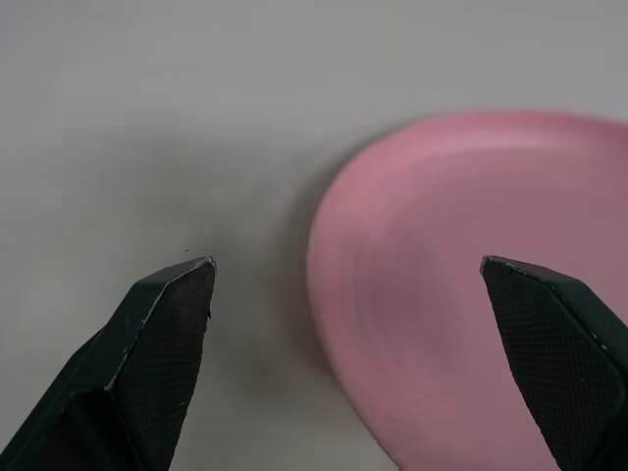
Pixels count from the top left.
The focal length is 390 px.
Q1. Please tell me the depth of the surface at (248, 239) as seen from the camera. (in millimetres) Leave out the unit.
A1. 161

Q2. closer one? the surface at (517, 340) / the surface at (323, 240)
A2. surface at (517, 340)

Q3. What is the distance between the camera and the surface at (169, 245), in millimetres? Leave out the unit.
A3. 157

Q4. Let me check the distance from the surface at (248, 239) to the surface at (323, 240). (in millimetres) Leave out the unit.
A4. 31

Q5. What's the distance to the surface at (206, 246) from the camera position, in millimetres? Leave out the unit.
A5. 158

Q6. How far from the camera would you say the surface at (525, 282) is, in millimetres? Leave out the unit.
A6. 82

